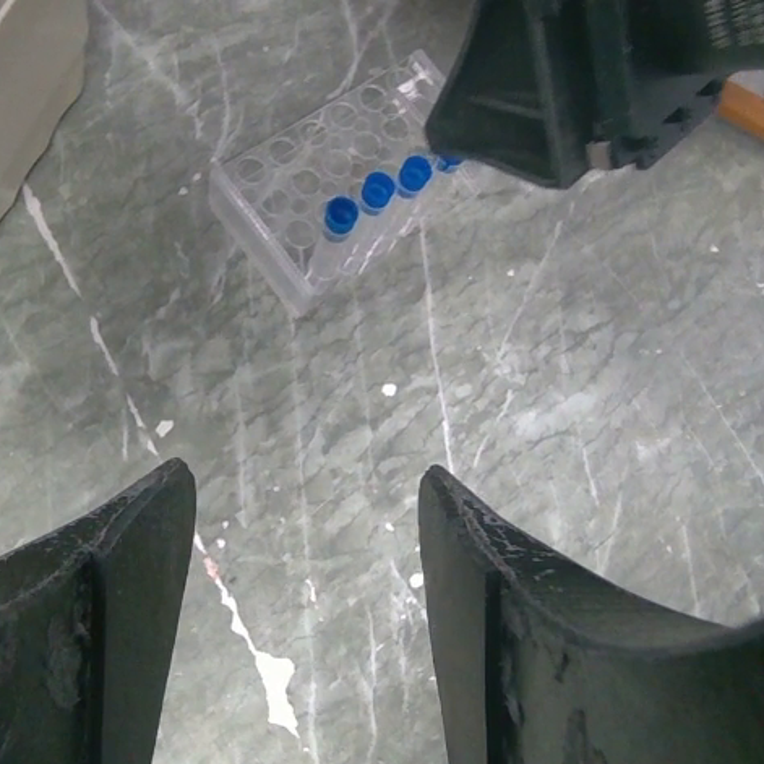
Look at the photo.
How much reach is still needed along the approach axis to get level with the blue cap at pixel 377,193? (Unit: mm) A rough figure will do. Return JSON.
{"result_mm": 161}

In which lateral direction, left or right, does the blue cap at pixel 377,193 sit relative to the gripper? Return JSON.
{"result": "right"}

